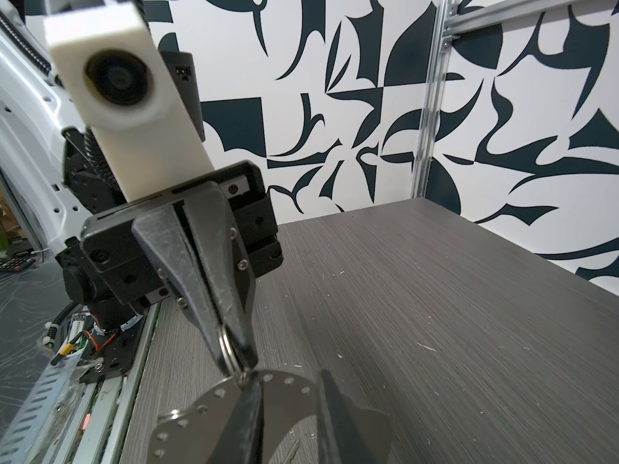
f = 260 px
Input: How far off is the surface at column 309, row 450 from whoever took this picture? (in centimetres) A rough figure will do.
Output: 26 cm, roughly.
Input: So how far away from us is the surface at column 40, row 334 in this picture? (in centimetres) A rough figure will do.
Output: Approximately 40 cm.
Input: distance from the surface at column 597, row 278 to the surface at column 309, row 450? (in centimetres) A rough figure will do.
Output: Approximately 54 cm.
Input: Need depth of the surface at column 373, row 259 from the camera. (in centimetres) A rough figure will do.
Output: Close to 54 cm.
